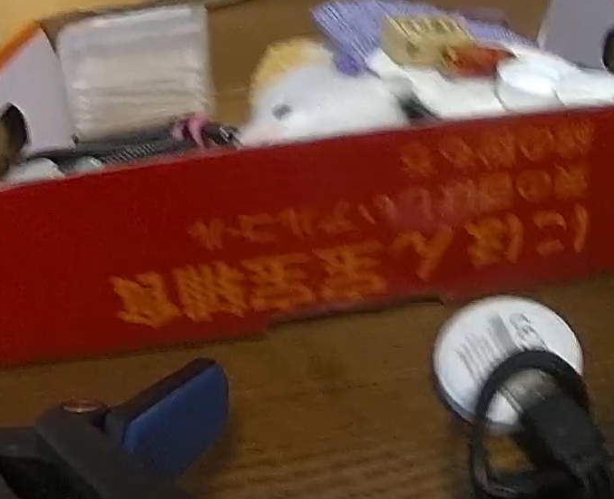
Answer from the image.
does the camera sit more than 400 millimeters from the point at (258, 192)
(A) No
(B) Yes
A

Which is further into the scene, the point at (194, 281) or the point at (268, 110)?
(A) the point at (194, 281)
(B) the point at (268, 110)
B

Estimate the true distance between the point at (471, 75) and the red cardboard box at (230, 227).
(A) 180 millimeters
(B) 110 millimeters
B

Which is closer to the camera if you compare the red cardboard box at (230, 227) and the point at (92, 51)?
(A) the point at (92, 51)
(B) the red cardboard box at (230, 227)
B

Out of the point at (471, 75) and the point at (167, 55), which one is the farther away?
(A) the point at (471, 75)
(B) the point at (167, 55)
B

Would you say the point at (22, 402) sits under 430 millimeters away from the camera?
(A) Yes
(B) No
A

